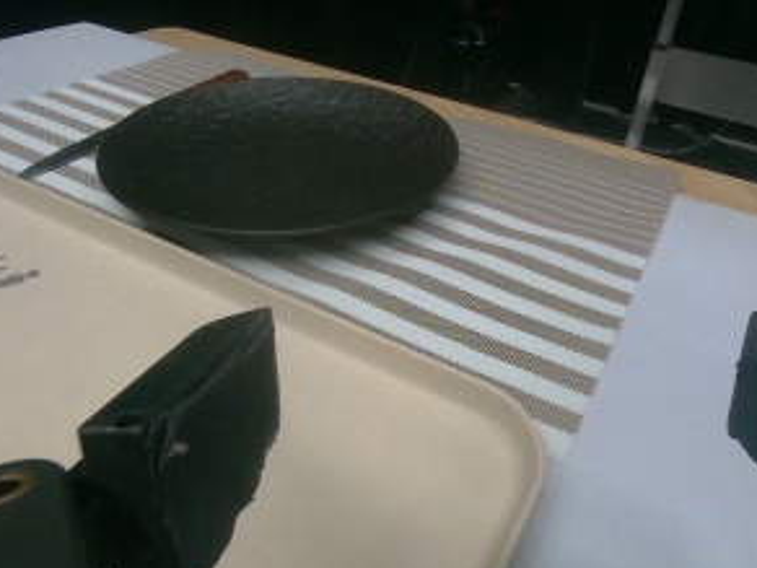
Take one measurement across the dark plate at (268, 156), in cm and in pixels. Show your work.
Physical size ≈ 20.2 cm
Edge pixels: (99, 156), (457, 156)
Apparent size = 457 − 99 = 358 px
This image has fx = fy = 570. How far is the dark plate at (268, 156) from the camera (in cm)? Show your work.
Depth = focal length × physical size / apparent size = 570 × 20.2 / 358 = 32.2 cm
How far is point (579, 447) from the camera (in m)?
0.215
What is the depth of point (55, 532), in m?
0.053
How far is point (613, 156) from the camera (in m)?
0.434
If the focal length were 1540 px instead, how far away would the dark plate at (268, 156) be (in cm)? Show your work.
Depth = focal length × physical size / apparent size = 1540 × 20.2 / 358 = 86.9 cm
